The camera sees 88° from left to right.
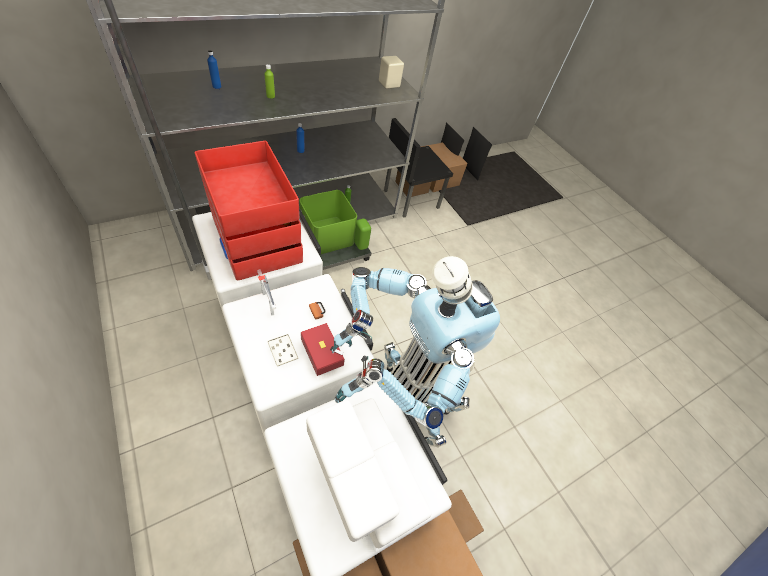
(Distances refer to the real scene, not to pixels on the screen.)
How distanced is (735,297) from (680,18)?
2684mm

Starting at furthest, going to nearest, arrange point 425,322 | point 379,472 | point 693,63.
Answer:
point 693,63 > point 425,322 > point 379,472

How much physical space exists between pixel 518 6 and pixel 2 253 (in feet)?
13.79

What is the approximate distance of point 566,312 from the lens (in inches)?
135.49

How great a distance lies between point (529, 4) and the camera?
3.63 meters

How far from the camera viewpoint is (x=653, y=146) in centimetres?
416.1

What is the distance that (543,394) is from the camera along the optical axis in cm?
292.8

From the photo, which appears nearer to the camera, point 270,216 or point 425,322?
point 425,322

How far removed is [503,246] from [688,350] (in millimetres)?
1782

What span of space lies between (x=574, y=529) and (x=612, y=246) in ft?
9.17

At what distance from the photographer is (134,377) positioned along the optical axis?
2580 millimetres

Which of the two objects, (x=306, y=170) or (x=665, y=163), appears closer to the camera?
(x=306, y=170)

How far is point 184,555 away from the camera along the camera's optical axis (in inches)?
81.23

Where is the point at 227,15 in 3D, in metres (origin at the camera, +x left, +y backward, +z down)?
(0.782, -1.973, -1.362)

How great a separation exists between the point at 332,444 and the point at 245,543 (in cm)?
122.9

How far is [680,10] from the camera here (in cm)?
362.5

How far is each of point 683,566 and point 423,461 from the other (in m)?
1.98

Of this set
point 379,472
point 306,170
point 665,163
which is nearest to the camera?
point 379,472

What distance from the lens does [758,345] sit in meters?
3.53

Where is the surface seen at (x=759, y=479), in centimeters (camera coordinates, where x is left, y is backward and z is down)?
(-263.1, -276.6, 134.2)

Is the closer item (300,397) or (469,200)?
(300,397)

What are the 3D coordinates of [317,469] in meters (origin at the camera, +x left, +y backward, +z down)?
(0.273, -1.620, 0.745)

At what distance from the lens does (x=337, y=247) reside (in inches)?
131.43
